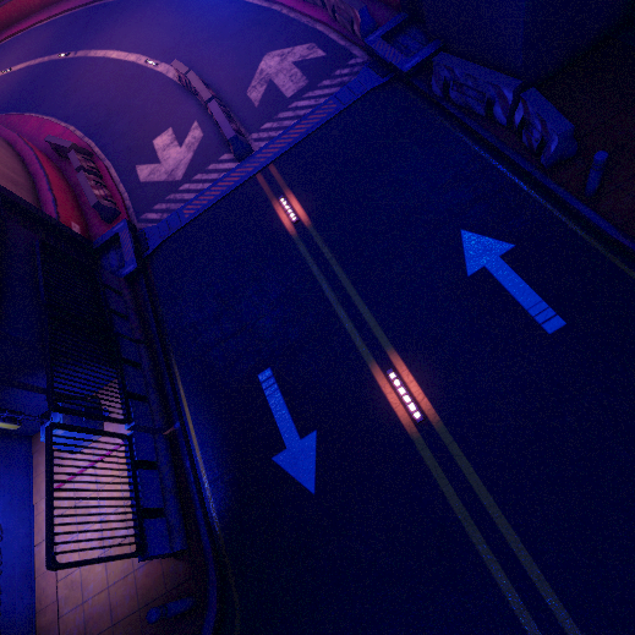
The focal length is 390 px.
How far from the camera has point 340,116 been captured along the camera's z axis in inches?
464

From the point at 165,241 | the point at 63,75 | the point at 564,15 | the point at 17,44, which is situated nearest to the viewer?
the point at 564,15

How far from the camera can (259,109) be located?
44.6ft

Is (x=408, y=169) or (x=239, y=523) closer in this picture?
(x=239, y=523)

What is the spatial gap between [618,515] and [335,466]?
459 cm

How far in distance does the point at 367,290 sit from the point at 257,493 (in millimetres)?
4983

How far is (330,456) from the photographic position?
7.93 metres

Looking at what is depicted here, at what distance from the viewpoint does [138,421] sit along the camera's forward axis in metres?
8.87

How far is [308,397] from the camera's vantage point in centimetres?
863

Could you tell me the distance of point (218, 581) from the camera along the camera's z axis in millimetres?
7745

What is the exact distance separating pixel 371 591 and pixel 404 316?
5088 mm

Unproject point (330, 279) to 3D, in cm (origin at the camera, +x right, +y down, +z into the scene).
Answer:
(34, -94, 960)

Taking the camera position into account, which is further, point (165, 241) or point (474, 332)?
point (165, 241)

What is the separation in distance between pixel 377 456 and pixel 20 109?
1117 inches

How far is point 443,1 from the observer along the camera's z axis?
9576mm

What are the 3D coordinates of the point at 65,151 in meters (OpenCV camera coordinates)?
(-10.80, -7.15, 16.86)

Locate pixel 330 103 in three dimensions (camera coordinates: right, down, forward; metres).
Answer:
(0.43, -6.71, 12.10)

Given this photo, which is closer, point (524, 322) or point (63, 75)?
point (524, 322)

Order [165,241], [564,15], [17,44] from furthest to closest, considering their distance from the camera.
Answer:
1. [17,44]
2. [165,241]
3. [564,15]

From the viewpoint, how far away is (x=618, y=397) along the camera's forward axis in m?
6.41

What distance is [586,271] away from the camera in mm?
7338

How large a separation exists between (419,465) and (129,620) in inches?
261

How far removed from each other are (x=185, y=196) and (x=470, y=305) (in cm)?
1008
